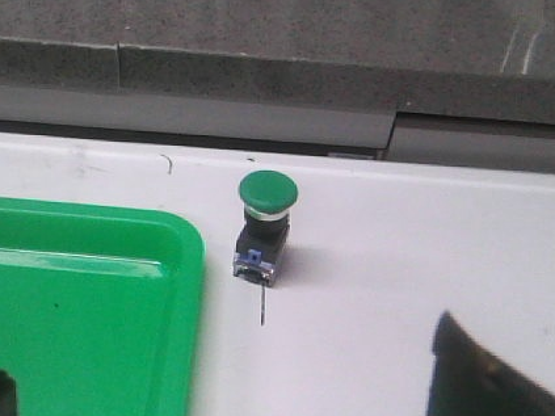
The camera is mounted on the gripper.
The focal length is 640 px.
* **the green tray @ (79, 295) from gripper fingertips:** 13.0 in
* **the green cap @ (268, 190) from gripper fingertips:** 11.7 in
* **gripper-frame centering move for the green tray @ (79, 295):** left by 3.5 in, down by 5.2 in
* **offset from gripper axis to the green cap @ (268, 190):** right by 1.4 in, down by 2.3 in
